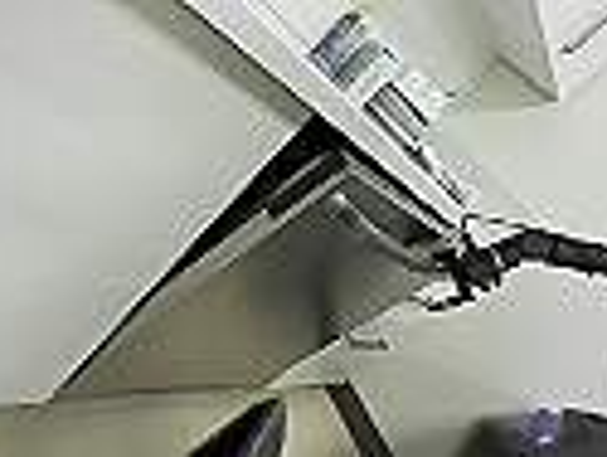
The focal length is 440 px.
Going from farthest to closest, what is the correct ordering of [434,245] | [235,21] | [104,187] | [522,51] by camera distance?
[522,51]
[434,245]
[104,187]
[235,21]

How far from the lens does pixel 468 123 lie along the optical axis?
5.522ft

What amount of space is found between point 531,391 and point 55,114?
1516 mm

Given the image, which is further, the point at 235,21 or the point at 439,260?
the point at 439,260

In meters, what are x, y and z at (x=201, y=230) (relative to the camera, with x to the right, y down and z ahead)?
(-0.159, 0.004, 0.715)

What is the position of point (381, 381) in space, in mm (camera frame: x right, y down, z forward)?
(304, 597, 1698)

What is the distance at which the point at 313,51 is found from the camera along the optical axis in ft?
4.22

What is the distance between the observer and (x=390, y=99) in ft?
4.35

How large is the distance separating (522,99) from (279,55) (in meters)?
1.40

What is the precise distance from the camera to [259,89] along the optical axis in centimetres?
56.3

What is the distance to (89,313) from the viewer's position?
2.477 ft

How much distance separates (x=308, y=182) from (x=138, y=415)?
0.79 meters

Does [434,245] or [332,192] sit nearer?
[332,192]

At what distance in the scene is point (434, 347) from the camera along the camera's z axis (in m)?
1.61

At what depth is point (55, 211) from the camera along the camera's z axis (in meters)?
0.59

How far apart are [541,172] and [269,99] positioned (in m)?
1.27

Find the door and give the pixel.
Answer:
(303, 303)

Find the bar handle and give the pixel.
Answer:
[381, 240]

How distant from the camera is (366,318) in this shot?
1.28 metres
